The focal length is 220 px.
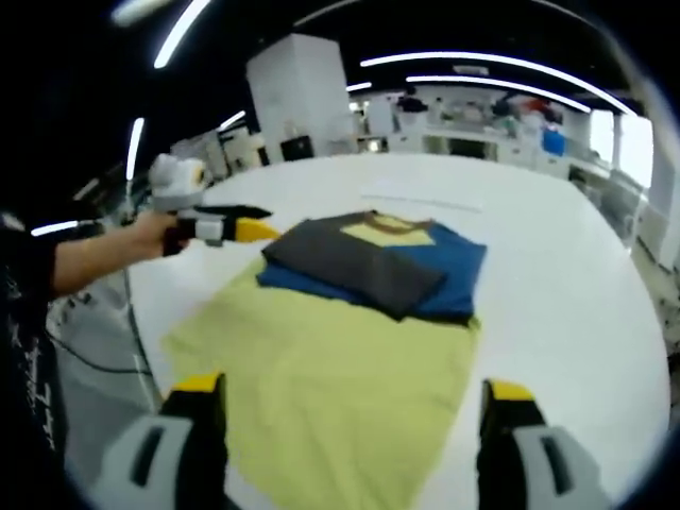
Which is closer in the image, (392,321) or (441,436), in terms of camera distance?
(441,436)

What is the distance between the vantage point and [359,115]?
2.229m

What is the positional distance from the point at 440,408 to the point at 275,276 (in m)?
0.273

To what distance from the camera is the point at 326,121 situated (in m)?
2.482

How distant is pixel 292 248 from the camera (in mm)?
365

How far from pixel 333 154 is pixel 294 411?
3.092 m

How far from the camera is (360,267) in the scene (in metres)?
0.297

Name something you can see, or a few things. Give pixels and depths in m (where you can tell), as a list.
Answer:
- template (367, 265): 0.298 m
- forearm (96, 255)

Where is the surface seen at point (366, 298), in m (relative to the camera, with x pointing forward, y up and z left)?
(0.259, -0.026, -0.020)

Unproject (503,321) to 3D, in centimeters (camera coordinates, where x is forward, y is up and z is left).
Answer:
(19.5, -4.9, -16.5)

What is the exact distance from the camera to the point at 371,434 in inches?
5.59

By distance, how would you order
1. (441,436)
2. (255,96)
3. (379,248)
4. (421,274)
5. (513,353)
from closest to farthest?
1. (441,436)
2. (513,353)
3. (421,274)
4. (379,248)
5. (255,96)

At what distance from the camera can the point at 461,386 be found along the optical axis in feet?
0.513

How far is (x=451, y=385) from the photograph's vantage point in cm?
16.0

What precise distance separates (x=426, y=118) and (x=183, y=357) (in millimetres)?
2826

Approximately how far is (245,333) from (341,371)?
5.24 inches

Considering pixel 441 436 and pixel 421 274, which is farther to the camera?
pixel 421 274

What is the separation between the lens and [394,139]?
2.061 metres
